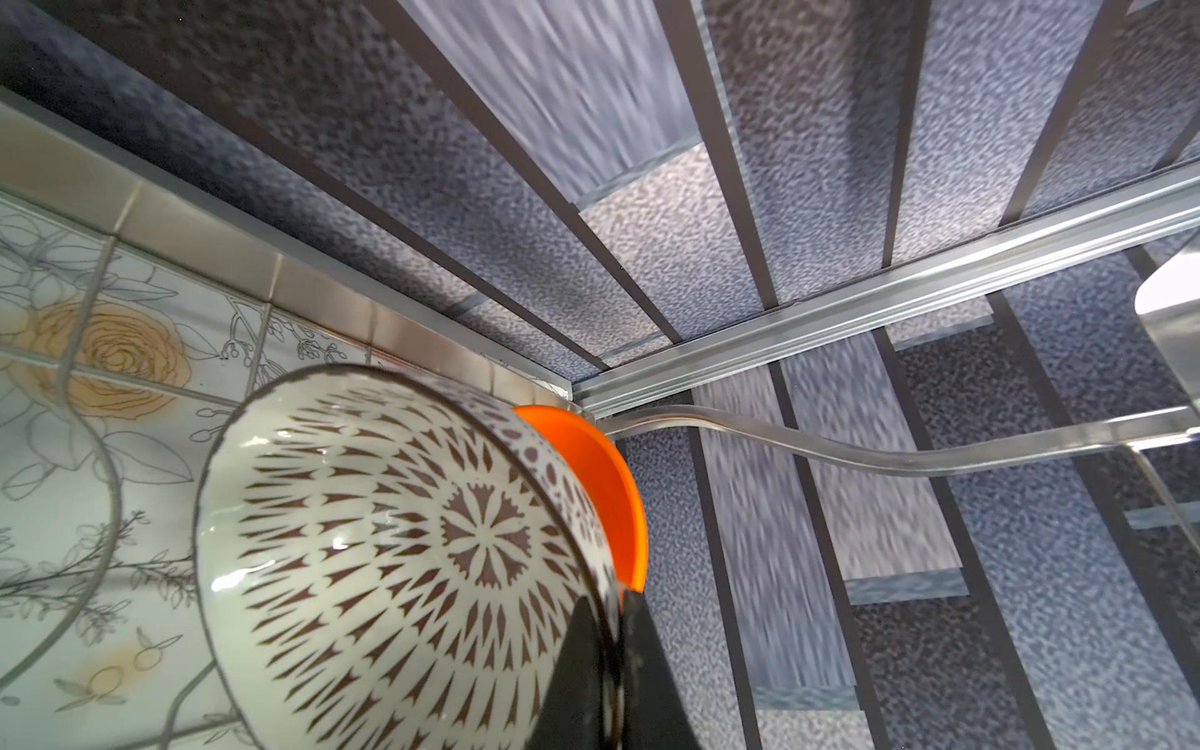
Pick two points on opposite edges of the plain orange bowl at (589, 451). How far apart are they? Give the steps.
True span ~ 7.2 cm
Edges: (552, 406), (648, 563)
Apparent span = sqrt((648 - 552)**2 + (563 - 406)**2) = 184 px
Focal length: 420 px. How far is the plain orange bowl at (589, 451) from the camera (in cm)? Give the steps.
Distance = focal length * true span / apparent span = 420 * 7.2 / 184 = 16.4 cm
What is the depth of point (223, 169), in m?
0.195
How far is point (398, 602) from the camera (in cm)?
13.1
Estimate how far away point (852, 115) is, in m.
0.226
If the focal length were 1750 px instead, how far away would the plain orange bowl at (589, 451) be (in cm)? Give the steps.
Distance = focal length * true span / apparent span = 1750 * 7.2 / 184 = 68.5 cm
